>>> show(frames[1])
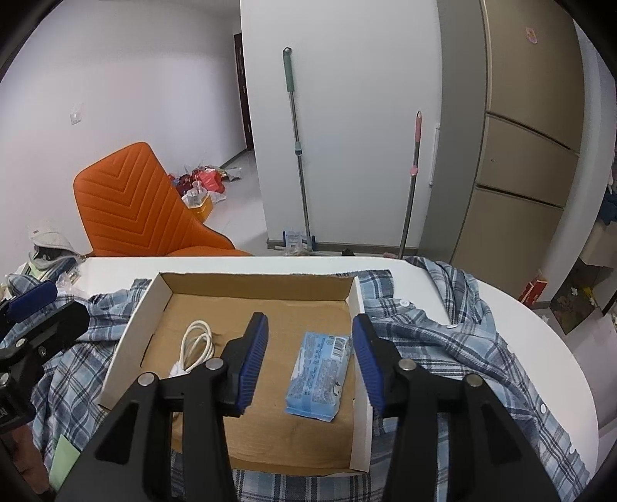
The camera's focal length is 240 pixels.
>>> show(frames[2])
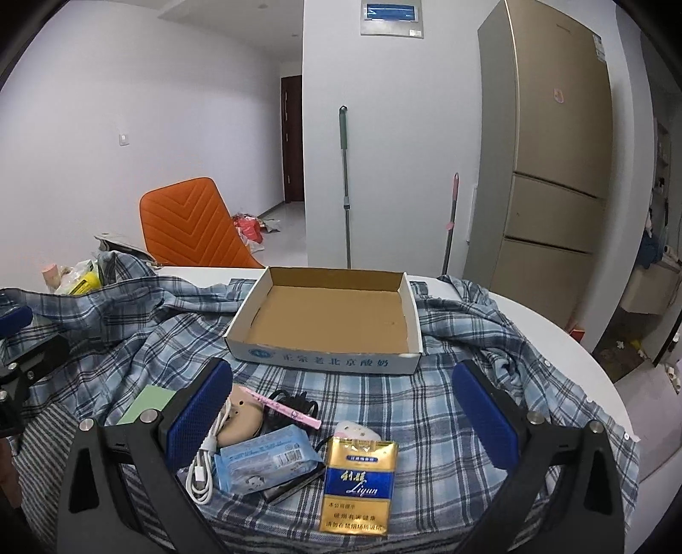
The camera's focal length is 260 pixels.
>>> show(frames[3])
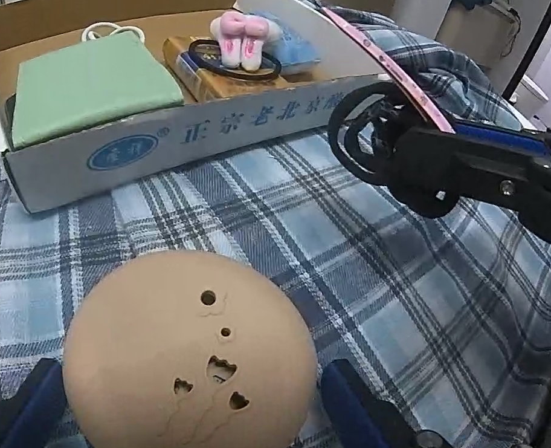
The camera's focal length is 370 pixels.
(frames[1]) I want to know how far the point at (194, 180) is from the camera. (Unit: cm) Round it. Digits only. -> 206
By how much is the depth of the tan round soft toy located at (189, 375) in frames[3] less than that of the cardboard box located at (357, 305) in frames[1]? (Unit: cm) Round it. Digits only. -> 11
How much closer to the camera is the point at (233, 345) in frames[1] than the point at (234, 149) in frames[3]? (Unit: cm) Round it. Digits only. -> 11
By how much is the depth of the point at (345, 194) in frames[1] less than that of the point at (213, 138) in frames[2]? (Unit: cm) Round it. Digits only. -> 92
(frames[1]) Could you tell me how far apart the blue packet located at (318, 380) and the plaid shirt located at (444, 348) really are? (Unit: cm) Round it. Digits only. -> 11
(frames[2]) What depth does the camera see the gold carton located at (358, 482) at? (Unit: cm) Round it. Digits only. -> 16
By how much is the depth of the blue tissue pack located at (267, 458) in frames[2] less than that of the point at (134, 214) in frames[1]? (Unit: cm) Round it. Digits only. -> 52
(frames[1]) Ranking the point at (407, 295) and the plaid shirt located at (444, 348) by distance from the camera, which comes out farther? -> point at (407, 295)
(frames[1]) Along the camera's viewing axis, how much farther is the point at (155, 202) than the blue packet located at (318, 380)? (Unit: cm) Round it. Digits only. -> 57
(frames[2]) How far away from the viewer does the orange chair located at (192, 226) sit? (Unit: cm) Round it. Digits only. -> 88
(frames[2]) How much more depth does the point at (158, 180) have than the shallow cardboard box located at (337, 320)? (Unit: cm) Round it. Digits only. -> 121
